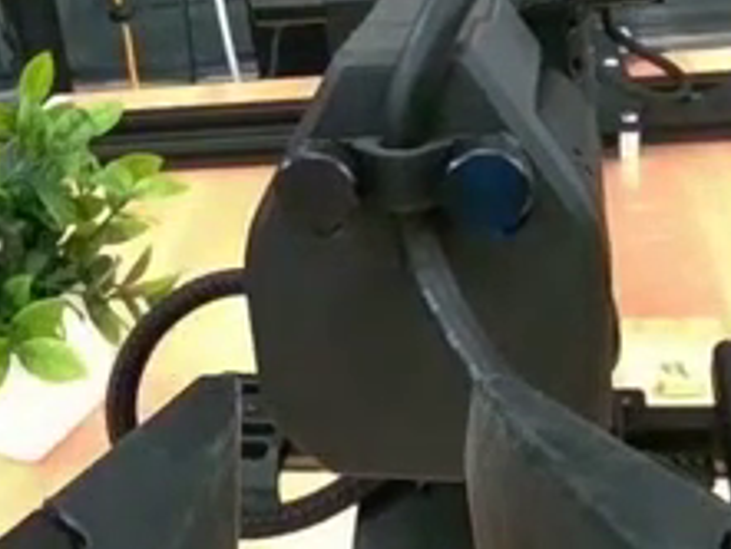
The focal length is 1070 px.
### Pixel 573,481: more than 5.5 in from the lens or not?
no

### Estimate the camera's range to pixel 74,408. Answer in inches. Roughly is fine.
about 18 in

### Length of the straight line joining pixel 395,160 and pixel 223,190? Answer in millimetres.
about 530 mm

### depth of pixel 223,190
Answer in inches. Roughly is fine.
about 27 in

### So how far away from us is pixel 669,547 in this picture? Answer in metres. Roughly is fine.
about 0.07 m

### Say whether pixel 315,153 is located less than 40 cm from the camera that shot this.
yes

